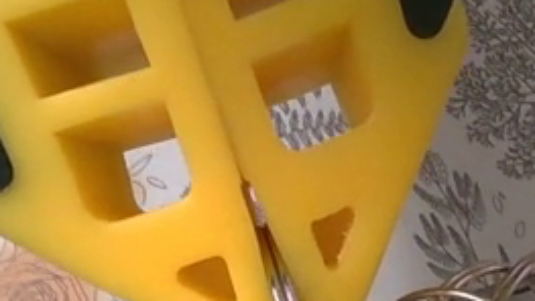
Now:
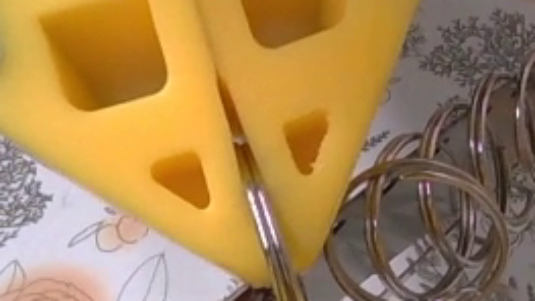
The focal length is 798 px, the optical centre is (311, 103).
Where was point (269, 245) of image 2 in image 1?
out of view
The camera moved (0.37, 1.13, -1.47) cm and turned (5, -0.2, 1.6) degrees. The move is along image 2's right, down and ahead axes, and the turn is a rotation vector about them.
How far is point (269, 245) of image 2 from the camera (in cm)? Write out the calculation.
Match in image 1: out of view, so can't triangulate
Estimated depth ≈ 8.0 cm
